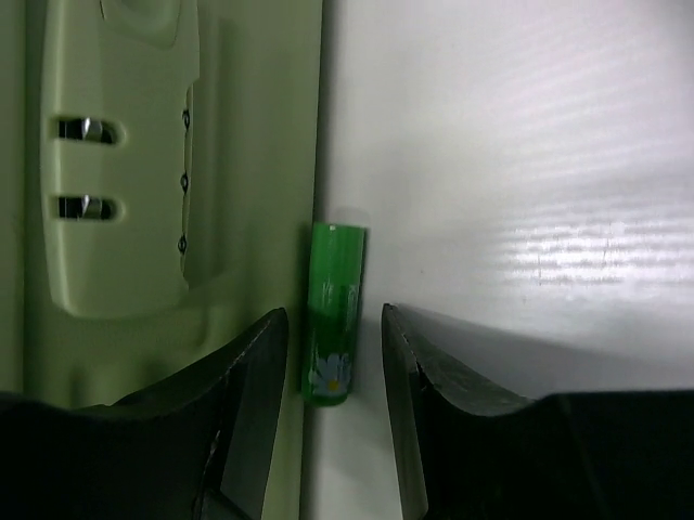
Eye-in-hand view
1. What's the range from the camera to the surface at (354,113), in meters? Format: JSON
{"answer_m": 0.16}
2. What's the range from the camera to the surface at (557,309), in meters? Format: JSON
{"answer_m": 0.11}
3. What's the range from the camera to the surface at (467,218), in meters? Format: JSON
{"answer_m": 0.13}
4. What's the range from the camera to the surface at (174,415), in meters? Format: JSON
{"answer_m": 0.06}
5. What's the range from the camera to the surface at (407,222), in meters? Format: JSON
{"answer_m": 0.14}
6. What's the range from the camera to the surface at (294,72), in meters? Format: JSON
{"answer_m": 0.13}
